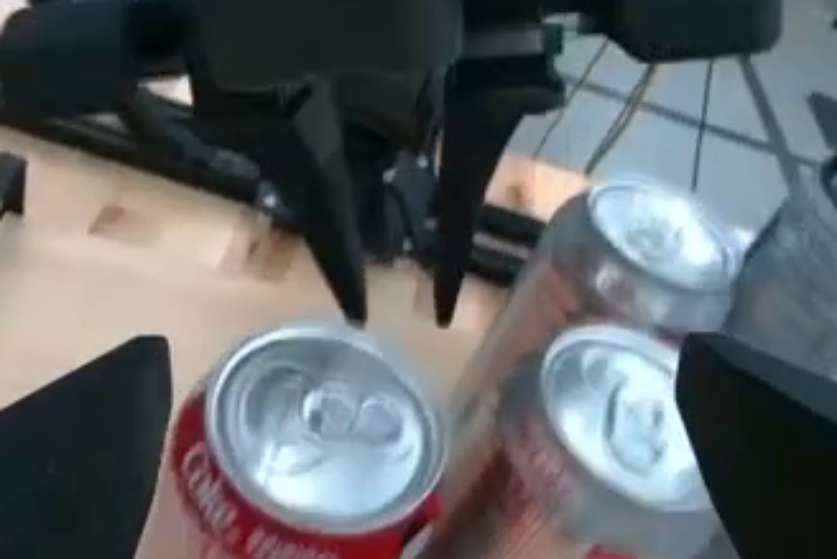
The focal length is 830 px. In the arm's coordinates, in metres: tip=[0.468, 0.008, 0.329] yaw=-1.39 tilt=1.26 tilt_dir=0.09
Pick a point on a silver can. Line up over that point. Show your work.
Silver can: at (623, 305)
Spot straight below the gripper: below the picture
Offset right in the picture ≈ 0.094 m
Offset up in the picture ≈ 0.106 m
Picture right, in the arm's axes = (cos(yaw), sin(yaw)) = (cos(-1.39), sin(-1.39)) = (0.180, -0.984)
Picture up, in the arm's axes = (-sin(yaw), cos(yaw)) = (0.984, 0.180)
Move = offset right × picture right + offset up × picture up = 0.094 × (0.180, -0.984) + 0.106 × (0.984, 0.180) = (0.121, -0.073) m
Goal = tip + move = (0.468, 0.008) + (0.121, -0.073) = (0.589, -0.065) m
Distance to move = √(0.121² + (-0.073)²) = 0.141 m
Lined up before the move (within 0.02 m)? 0.141 ≥ 0.02, so no
